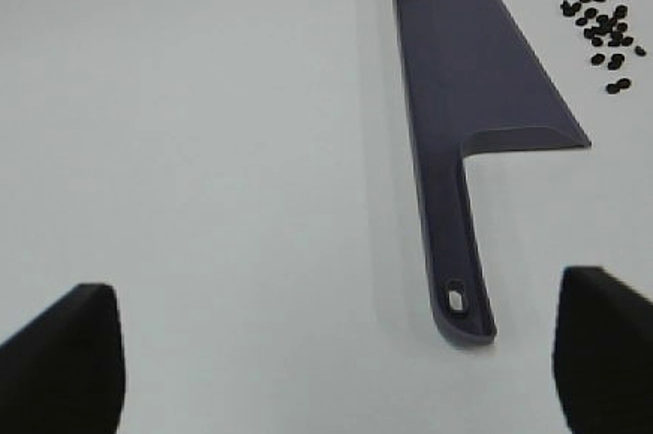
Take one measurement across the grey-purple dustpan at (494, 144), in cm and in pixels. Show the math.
Real size: about 10.8 cm
Edge pixels: (412, 155), (584, 133)
Size in pixels = sqrt((584 - 412)^2 + (155 - 133)^2) = 173 px
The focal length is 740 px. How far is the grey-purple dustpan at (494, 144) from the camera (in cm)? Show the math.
Distance = focal length * real size / size in pixels = 740 * 10.8 / 173 = 46.2 cm
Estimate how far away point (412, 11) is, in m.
0.537
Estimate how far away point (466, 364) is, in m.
0.366
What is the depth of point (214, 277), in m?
0.404
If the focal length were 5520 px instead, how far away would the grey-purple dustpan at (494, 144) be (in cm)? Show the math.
Distance = focal length * real size / size in pixels = 5520 * 10.8 / 173 = 344.6 cm
